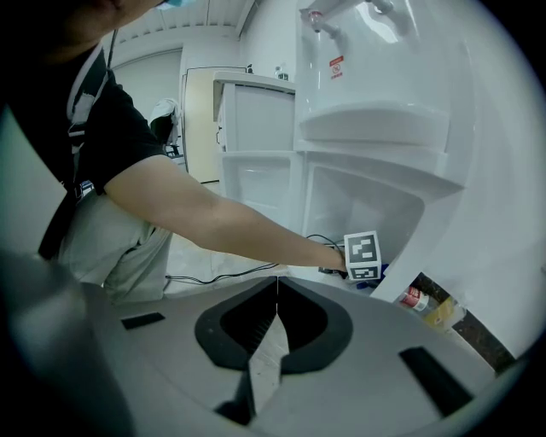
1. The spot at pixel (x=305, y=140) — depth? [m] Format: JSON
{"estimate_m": 0.225}
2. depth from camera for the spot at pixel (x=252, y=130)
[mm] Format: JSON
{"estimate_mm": 625}
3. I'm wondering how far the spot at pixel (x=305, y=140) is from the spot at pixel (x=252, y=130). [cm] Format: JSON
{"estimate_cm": 54.4}
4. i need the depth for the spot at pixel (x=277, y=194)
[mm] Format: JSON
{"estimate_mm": 398}
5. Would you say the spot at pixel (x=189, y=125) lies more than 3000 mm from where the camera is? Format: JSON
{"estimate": false}
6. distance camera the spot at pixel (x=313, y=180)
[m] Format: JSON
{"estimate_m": 0.295}
